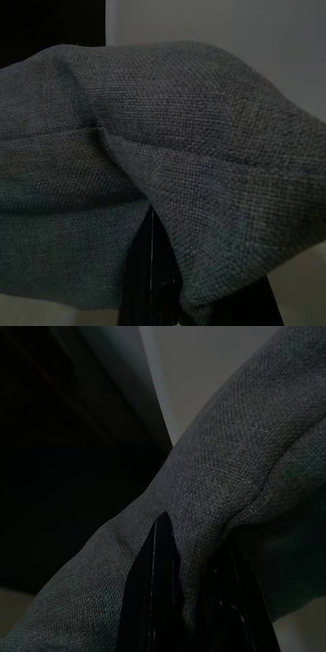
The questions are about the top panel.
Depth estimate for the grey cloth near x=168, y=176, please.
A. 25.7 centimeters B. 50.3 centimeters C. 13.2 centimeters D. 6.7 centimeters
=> D
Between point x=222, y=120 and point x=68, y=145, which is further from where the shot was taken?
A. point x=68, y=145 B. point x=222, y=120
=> A
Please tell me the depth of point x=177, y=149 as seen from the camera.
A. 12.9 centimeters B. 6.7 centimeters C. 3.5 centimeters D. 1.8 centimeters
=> B
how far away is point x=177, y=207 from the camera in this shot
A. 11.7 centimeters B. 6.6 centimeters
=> B
